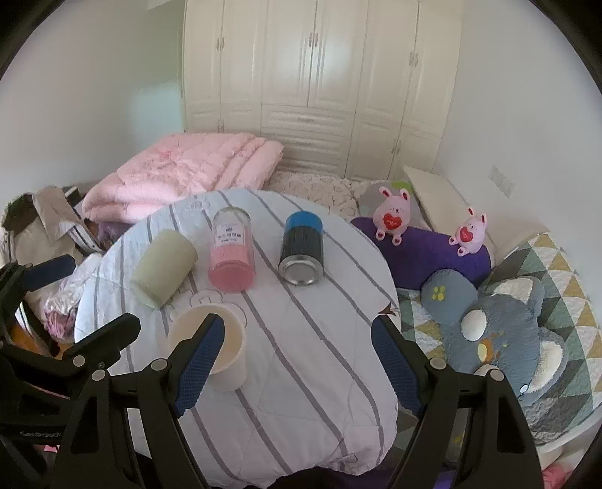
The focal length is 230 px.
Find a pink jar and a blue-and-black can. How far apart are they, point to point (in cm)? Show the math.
Pink jar: pixel (233, 255), depth ≈ 29.7 cm
Blue-and-black can: pixel (301, 257), depth ≈ 31.2 cm
Gap across the image ≈ 9.0 cm
Depth gap = 31.2 - 29.7 = 1.5 cm
Straight-line distance = √(gap across the image² + depth gap²) = √(9.0² + 1.5²) = 9.1 cm
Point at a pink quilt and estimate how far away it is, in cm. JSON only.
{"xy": [183, 165], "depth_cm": 103.3}
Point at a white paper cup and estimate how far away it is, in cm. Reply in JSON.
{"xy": [228, 372], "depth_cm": 17.5}
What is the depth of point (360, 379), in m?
0.244
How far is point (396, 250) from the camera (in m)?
0.671
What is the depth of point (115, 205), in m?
0.901
